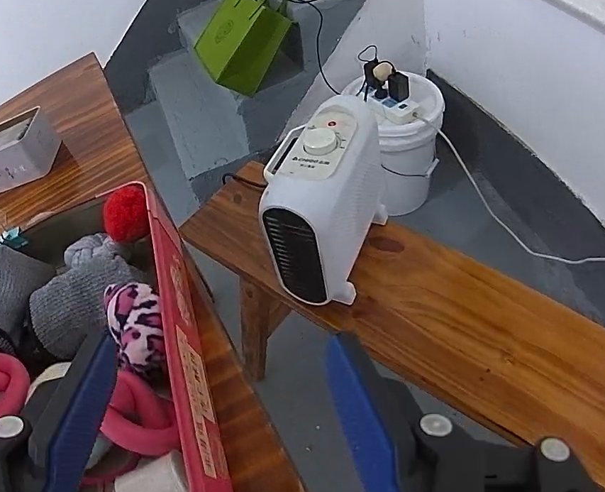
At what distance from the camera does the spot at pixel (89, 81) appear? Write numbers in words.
Sixty centimetres
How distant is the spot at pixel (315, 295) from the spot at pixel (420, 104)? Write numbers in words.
Seventy-one centimetres
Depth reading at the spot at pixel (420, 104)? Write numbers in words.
One hundred eight centimetres
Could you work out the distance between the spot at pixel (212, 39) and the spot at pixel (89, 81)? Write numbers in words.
Sixty-five centimetres
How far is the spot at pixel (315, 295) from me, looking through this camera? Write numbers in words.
Sixty centimetres
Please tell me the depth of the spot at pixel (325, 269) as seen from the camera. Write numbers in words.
Fifty-four centimetres
